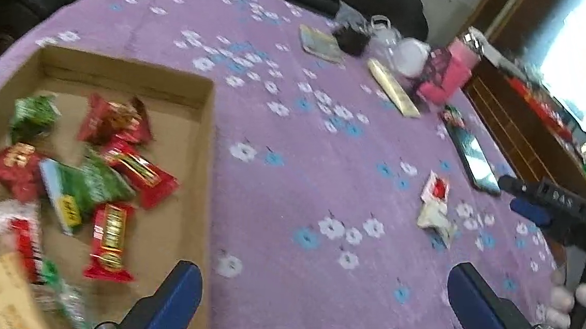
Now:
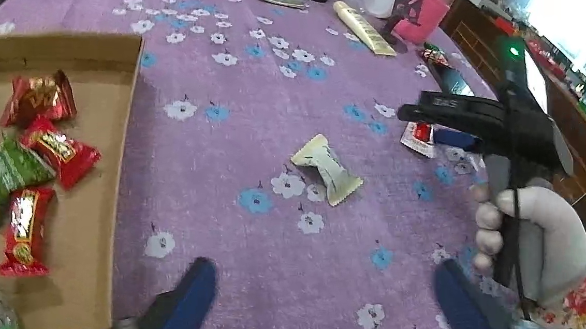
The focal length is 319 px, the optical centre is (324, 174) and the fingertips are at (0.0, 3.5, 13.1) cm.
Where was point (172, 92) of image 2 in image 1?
[234, 134]
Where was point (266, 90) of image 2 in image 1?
[313, 142]
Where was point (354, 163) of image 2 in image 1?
[383, 214]
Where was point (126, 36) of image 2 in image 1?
[199, 77]
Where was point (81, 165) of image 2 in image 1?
[162, 191]
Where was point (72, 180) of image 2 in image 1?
[152, 202]
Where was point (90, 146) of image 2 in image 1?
[169, 174]
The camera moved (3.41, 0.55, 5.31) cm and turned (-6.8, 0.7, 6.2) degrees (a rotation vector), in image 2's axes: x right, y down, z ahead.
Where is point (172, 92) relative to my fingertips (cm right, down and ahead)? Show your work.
In image 1: (234, 134)
Lens distortion: too large to triangulate
Depth ≈ 25.2 cm
Right of the camera ≈ -13.5 cm
Down from the camera ≈ -7.2 cm
Offset = (right, down, depth) − fingertips = (-13.5, -7.2, 25.2) − (0.0, 3.5, 13.1) = (-13.5, -10.7, 12.1) cm
Would the fingertips close on that exact spot? no
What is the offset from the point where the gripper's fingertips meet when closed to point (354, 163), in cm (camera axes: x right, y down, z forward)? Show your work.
In image 1: (383, 214)
Lens distortion: small
Without the rotation = (383, 214) rotated by (6.8, -0.7, -6.2) degrees = (381, 170)
Parallax in x = 381 − 354 = 27 px
Pixels from centre = 381 − 324 = 57 px
Depth = (focal length × move right − pixels from centre × move ahead) / parallax = (319 × 3.41 − 57 × 5.31) / 27 = (1087.79 − 302.67) / 27 = 785.12 / 27 = 29.1 cm
Right of the camera = (x − centre x) × depth / focal length = (354 − 324) × 29.1 / 319 = 2.7 cm
Down from the camera = (y − centre y) × depth / focal length = (163 − 174) × 29.1 / 319 = -1.0 cm
Offset = (right, down, depth) − fingertips = (2.7, -1.0, 29.1) − (0.0, 3.5, 13.1) = (2.7, -4.5, 16.0) cm
Would the fingertips close on that exact spot? no
